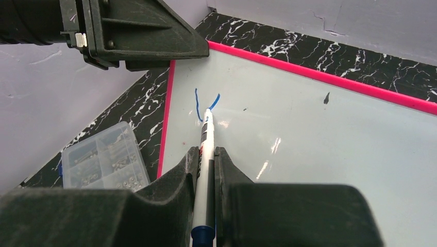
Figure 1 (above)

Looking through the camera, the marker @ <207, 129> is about 6.4 inches away.
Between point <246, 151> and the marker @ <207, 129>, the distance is 1.8 inches.
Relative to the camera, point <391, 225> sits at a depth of 5.7 inches.
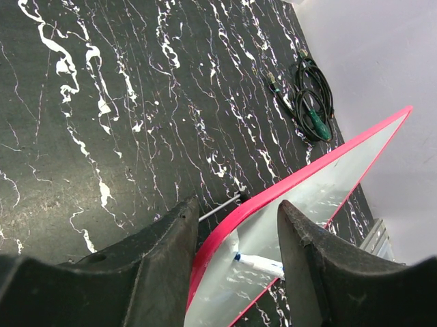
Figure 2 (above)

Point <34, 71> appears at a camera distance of 13.3 inches.
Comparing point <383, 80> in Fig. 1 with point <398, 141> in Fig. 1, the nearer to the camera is point <398, 141> in Fig. 1.
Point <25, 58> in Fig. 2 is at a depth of 13.2 inches.
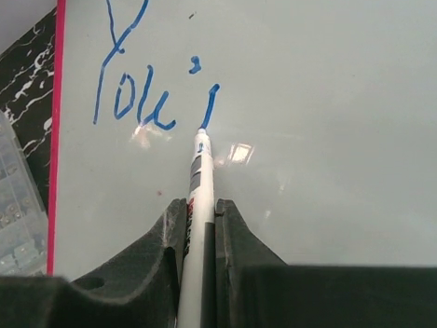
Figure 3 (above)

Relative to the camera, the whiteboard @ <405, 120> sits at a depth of 6.2 inches.
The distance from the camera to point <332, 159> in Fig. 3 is 6.9 inches.
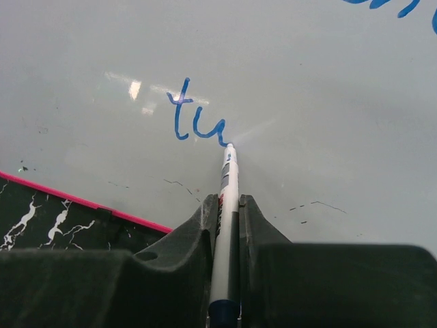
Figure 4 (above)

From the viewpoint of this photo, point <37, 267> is 1.4 inches away.
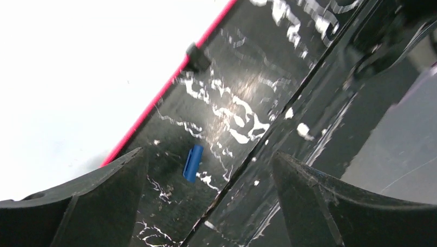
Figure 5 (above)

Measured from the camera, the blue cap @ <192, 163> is 10.4 inches away.
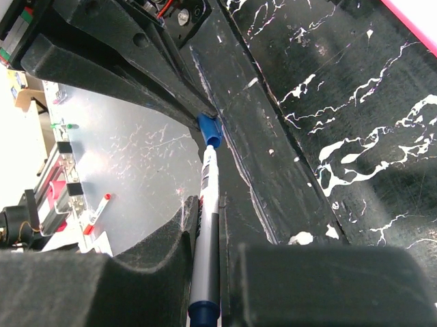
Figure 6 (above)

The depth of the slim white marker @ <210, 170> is 6.6 inches.
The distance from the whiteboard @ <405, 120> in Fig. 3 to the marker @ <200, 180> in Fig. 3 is 3.3 inches.
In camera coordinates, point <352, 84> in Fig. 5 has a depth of 12.4 inches.
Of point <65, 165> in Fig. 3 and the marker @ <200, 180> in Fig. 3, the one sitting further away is point <65, 165> in Fig. 3.
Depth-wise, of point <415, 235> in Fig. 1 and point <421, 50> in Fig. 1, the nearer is point <415, 235> in Fig. 1.
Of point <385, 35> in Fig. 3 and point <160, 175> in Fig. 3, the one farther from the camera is point <160, 175> in Fig. 3.
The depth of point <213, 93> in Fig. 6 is 14.0 inches.
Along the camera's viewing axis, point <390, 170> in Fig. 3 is 6.5 inches out.
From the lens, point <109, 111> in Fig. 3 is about 9.0 inches away.
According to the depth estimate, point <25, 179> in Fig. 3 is 14.8 inches from the camera.
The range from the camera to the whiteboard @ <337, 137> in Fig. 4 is 7.0 inches.
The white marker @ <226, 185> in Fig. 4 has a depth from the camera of 6.0 inches.
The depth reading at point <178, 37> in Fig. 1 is 6.9 inches.
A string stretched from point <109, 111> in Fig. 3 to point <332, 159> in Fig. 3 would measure 5.0 inches.
